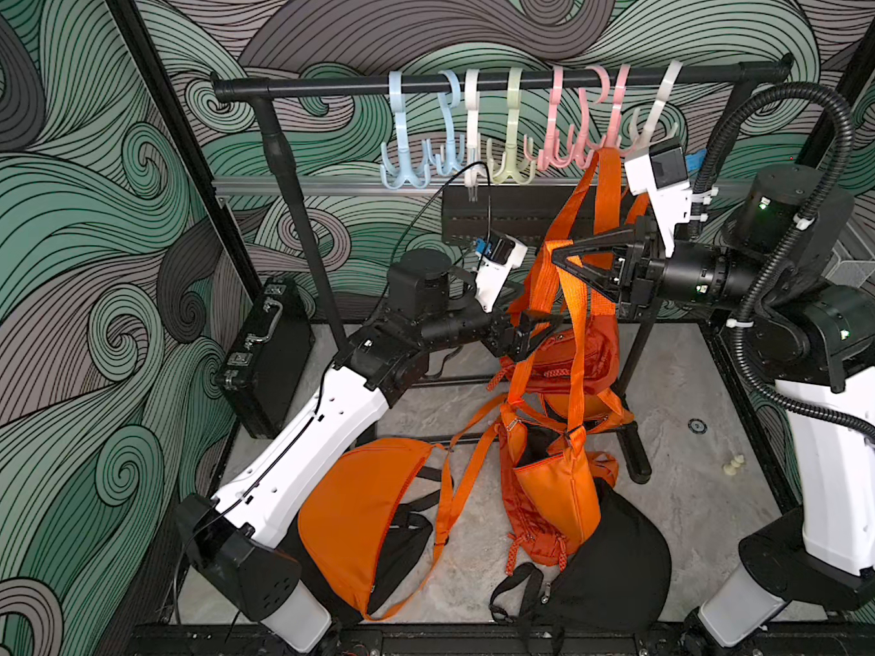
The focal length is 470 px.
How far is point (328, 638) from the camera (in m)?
0.658
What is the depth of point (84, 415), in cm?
68.9
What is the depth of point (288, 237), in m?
1.096
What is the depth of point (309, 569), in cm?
79.1
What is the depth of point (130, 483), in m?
0.781
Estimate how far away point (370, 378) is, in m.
0.487
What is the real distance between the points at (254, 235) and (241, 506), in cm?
84.4
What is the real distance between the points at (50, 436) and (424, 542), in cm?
58.1
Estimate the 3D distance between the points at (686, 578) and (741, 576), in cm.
31.4
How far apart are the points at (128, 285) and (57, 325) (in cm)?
15.3
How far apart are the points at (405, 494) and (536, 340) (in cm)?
48.6
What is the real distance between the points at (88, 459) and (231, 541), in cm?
46.4
